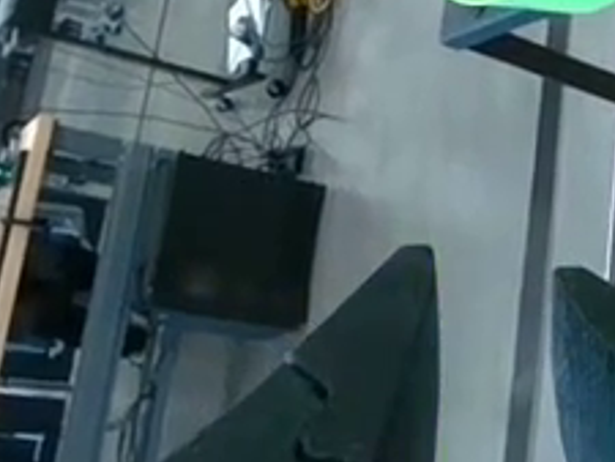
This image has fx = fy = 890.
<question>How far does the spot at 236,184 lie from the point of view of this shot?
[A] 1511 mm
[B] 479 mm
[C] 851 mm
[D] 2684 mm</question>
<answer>D</answer>
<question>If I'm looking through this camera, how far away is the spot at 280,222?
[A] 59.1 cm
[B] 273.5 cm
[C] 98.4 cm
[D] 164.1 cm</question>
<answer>B</answer>
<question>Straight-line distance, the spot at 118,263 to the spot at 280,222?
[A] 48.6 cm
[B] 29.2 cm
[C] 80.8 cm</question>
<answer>A</answer>
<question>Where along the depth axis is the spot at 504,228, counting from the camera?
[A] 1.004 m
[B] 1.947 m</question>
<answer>B</answer>
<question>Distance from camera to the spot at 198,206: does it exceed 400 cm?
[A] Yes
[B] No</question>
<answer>B</answer>
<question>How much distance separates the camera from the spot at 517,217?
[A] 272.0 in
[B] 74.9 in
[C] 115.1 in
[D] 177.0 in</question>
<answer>B</answer>
